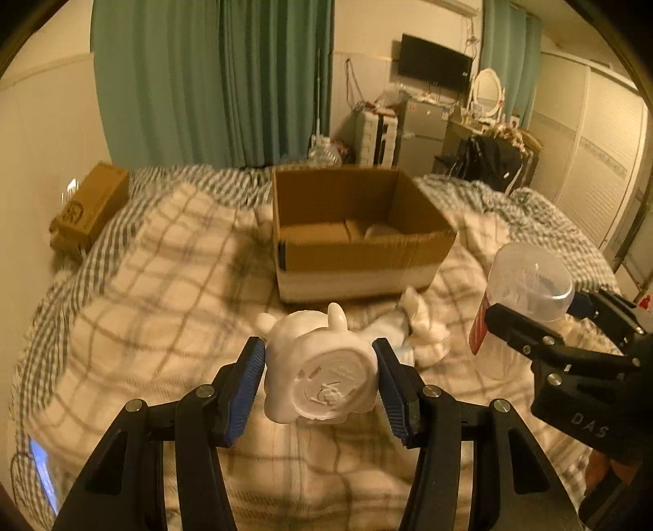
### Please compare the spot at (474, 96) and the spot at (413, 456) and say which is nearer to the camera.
the spot at (413, 456)

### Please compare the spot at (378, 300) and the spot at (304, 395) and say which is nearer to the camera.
the spot at (304, 395)

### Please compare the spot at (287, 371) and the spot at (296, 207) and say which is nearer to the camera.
the spot at (287, 371)

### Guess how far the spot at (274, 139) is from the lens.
2033mm

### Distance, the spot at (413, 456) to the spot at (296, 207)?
386mm

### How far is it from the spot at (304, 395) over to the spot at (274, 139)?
2390mm

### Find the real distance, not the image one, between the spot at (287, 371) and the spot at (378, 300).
265mm

